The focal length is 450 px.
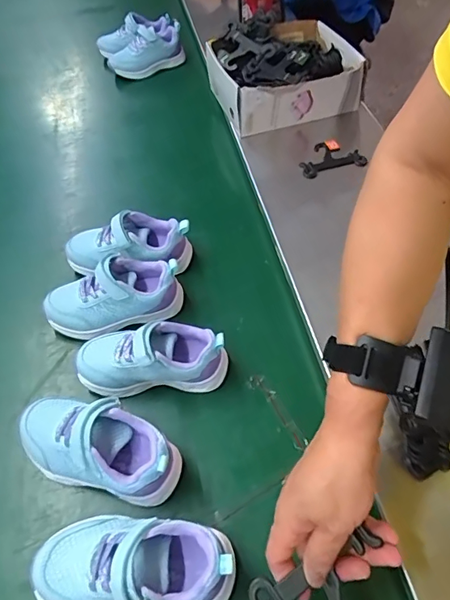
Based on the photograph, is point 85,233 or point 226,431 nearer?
point 226,431

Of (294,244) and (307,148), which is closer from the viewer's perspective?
(294,244)

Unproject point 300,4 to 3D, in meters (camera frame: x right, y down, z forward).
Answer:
(0.187, -0.732, 1.054)

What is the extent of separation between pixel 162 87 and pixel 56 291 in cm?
57.3

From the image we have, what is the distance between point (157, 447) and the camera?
1.316ft

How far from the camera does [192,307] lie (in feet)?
1.831

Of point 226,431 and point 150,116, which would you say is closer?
point 226,431

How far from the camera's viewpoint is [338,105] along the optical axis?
28.83 inches

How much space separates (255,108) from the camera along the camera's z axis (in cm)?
67.5

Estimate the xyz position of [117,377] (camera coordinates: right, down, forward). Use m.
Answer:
(-0.113, 0.081, 0.474)

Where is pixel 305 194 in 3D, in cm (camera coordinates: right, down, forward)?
(11.9, -15.6, 65.3)

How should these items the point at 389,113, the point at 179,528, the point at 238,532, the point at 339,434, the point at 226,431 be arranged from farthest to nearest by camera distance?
the point at 389,113
the point at 226,431
the point at 238,532
the point at 179,528
the point at 339,434

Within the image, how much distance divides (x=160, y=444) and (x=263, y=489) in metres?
0.111

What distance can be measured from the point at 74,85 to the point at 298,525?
927 mm

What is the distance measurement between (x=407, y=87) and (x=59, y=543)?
7.811ft

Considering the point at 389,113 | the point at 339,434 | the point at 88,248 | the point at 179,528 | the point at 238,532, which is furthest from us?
the point at 389,113

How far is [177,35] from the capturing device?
90.8 cm

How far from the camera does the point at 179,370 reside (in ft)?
1.507

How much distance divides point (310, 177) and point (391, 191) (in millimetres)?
368

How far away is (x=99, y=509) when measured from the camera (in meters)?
0.429

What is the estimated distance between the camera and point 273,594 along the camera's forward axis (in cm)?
34.1

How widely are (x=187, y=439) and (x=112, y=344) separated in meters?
0.127

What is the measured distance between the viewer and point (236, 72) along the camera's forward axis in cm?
72.7
